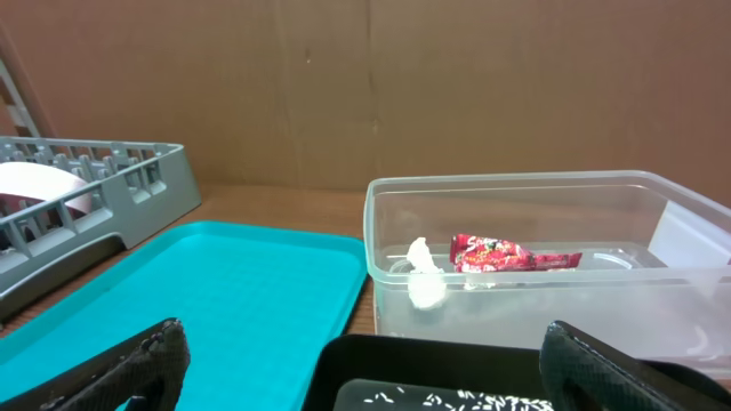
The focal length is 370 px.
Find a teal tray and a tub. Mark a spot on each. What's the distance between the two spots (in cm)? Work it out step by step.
Teal tray: at (229, 298), depth: about 40.2 cm
Tub: at (515, 308), depth: about 26.7 cm
Offset in the image plane: about 25.7 cm
Depth offset = 40.2 - 26.7 = 13.5 cm
Total distance = sqrt(offset in the image plane^2 + depth offset^2) = sqrt(25.7^2 + 13.5^2) = 29.0 cm
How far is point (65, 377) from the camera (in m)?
0.06
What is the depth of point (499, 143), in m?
0.56
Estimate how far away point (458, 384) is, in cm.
28.8
